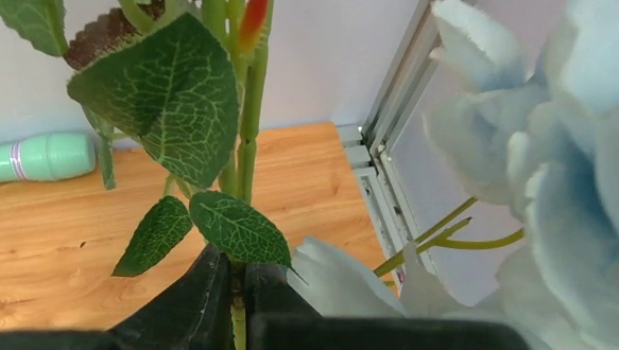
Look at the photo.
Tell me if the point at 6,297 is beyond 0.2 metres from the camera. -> yep
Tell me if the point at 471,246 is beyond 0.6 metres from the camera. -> nope
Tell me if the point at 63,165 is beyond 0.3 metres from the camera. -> yep
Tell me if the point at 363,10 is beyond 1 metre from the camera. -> nope
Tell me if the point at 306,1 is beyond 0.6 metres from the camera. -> nope
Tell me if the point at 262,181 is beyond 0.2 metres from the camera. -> yep
